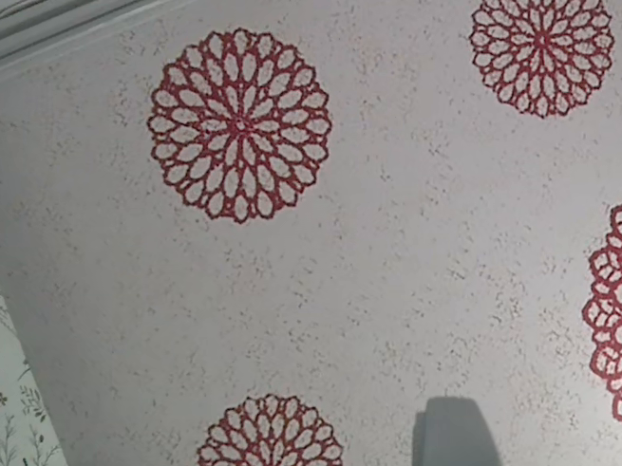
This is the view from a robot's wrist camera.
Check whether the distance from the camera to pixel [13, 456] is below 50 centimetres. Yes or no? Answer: no
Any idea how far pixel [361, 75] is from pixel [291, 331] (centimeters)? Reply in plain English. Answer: The straight-line distance between pixel [361, 75] and pixel [291, 331] is 29.0 centimetres.
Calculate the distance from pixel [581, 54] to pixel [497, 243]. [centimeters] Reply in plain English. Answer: The distance separating pixel [581, 54] and pixel [497, 243] is roughly 23.2 centimetres.
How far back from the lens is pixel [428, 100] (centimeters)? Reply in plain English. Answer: The range from the camera to pixel [428, 100] is 74.0 centimetres.
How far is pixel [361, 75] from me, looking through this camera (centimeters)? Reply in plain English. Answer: Pixel [361, 75] is at a depth of 75.6 centimetres.
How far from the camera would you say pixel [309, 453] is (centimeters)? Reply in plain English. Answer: From the lens, pixel [309, 453] is about 75.1 centimetres away.
